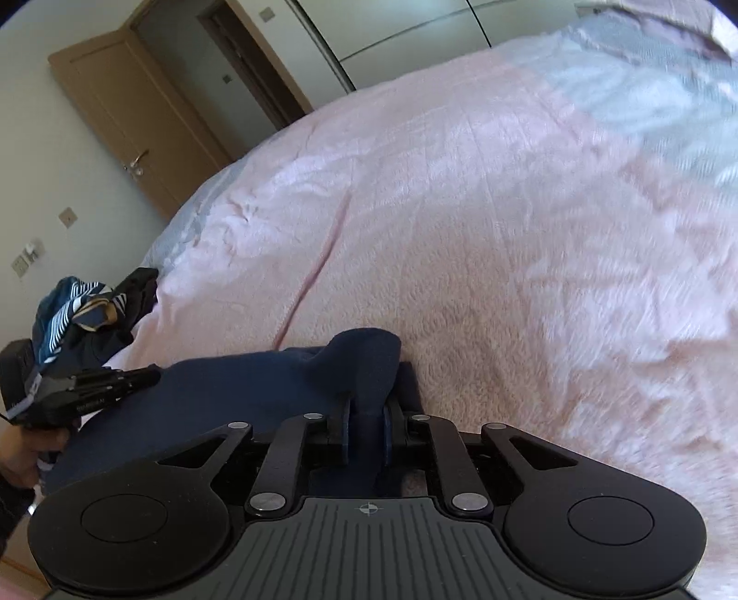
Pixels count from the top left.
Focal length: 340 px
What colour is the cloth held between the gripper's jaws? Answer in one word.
Blue

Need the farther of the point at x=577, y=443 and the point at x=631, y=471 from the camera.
the point at x=577, y=443

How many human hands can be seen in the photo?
One human hand can be seen.

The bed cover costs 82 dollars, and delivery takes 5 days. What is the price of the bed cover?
82 dollars

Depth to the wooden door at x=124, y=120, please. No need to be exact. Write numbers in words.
one hundred fifty-two centimetres

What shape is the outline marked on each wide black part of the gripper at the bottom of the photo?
A circle

